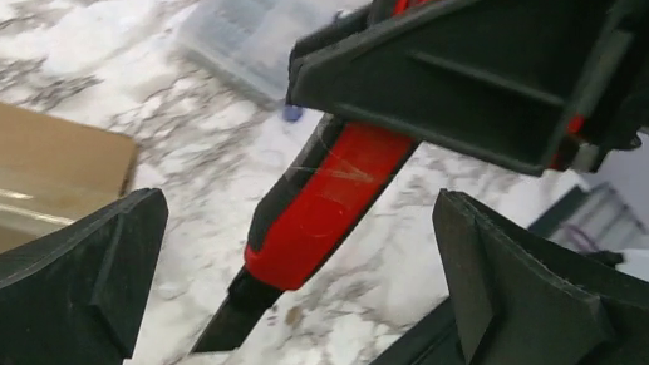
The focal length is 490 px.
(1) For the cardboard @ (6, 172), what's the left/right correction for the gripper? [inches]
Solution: 6.1 inches to the left
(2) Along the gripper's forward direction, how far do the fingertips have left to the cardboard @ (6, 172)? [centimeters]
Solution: 6.8 centimeters
